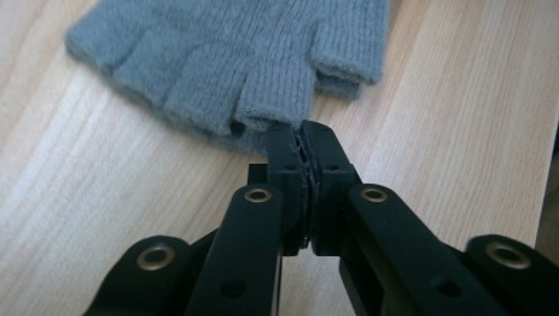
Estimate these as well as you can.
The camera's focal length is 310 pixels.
Along the viewing direction, how far away is the spot at [481, 98]? 15.0 cm
The spot at [327, 165] is how far from the camera? 8.3 cm
What distance is the spot at [178, 33] from the camera at? 12.5 cm
What's the depth to the spot at [470, 205]? 13.6 cm
Where along the depth axis is the spot at [534, 181], counting from the camera? 14.4 cm
The spot at [386, 120] is how far from the camera? 13.9 cm
How far away does the spot at [401, 123] sit from the point where this was shot? 14.0 cm
What's the distance between the spot at [534, 181] and the spot at [327, 165]? 12.2 cm
